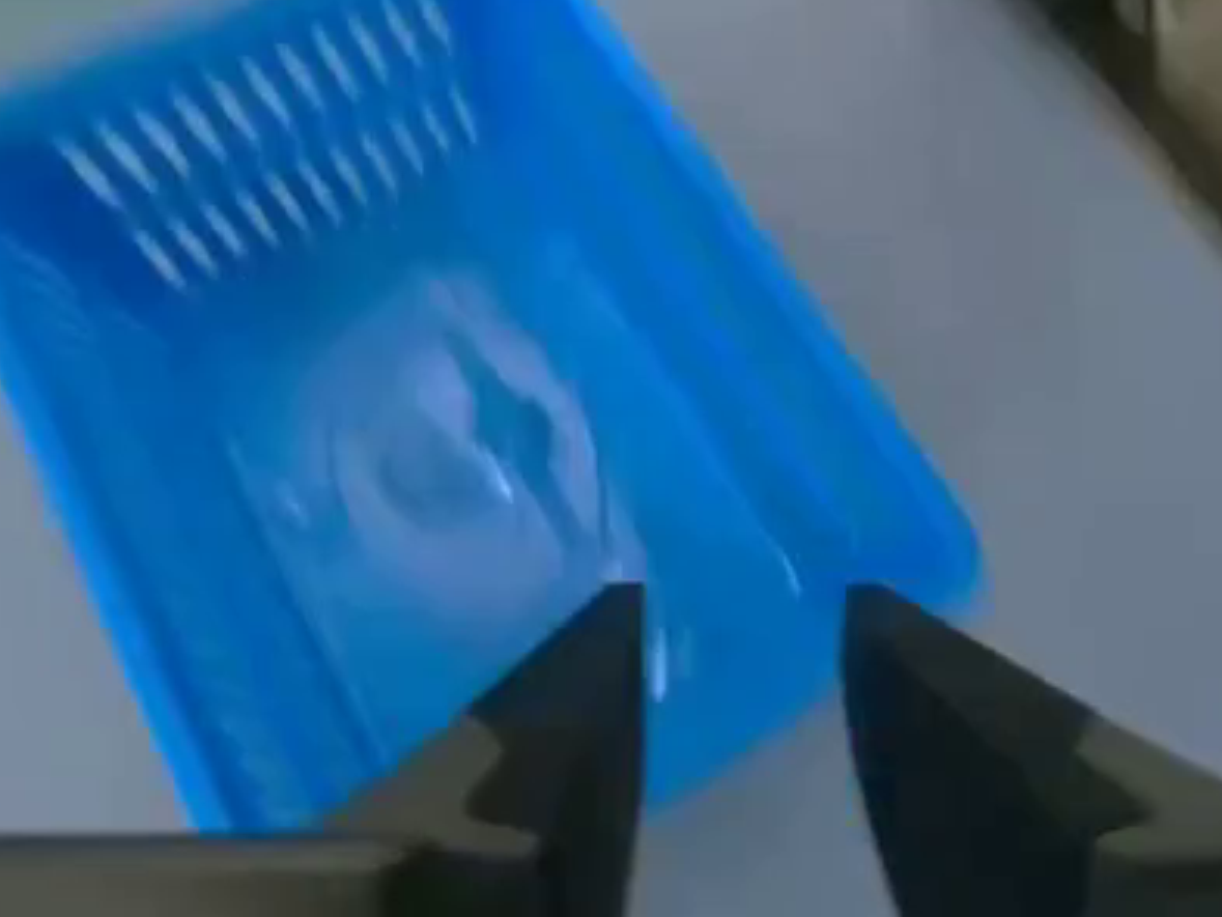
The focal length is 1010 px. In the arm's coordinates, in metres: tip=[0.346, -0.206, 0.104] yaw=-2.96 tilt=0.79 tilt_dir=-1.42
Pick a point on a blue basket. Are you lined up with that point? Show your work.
Blue basket: at (430, 374)
Where the gripper would land if it went straight down: (715, 703)
Error right in the image ≈ -0.057 m
Error up in the image ≈ 0.080 m
Image right, in the arm's axes = (cos(yaw), sin(yaw)) = (cos(-2.96), sin(-2.96)) = (-0.984, -0.181)
Image up, in the arm's axes = (-sin(yaw), cos(yaw)) = (0.181, -0.984)
Move = error right * image right + error up * image up = -0.057 * (-0.984, -0.181) + 0.080 * (0.181, -0.984) = (0.071, -0.068) m
Target = tip + move = (0.346, -0.206) + (0.071, -0.068) = (0.417, -0.274) m
Distance to move = sqrt(0.071^2 + (-0.068)^2) = 0.098 m
Lined up (within 0.02 m)? 0.098 >= 0.02, so no
